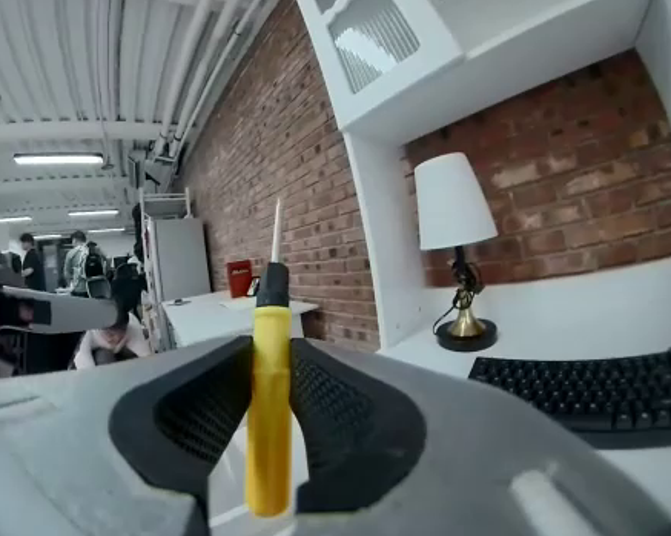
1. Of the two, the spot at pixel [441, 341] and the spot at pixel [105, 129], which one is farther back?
The farther one is the spot at pixel [105, 129].
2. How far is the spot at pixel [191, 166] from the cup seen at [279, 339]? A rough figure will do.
I don't see any cup in this image.
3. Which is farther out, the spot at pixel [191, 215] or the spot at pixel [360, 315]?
The spot at pixel [191, 215], it's more distant.
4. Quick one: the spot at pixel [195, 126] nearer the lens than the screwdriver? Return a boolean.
False
